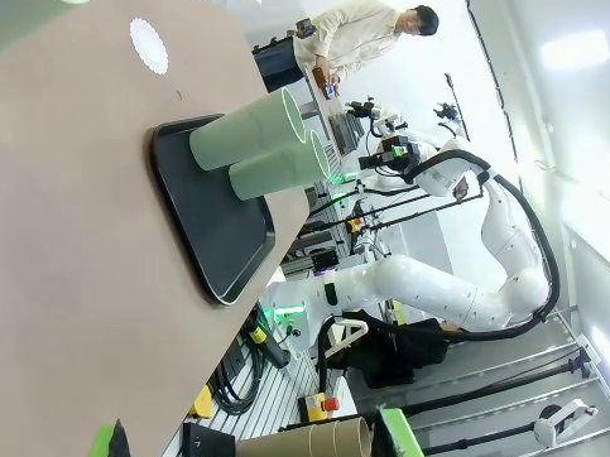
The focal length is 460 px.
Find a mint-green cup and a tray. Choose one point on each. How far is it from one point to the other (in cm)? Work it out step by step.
Mint-green cup: pixel (268, 125), depth: about 60.3 cm
Tray: pixel (226, 232), depth: about 70.3 cm
Difference across the image: about 15.3 cm
Depth difference = 70.3 - 60.3 = 10.0 cm
Straight-line distance = sqrt(difference across the image^2 + depth difference^2) = sqrt(15.3^2 + 10.0^2) = 18.3 cm
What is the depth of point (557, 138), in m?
3.23
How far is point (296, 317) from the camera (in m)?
1.16
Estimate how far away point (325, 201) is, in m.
2.59
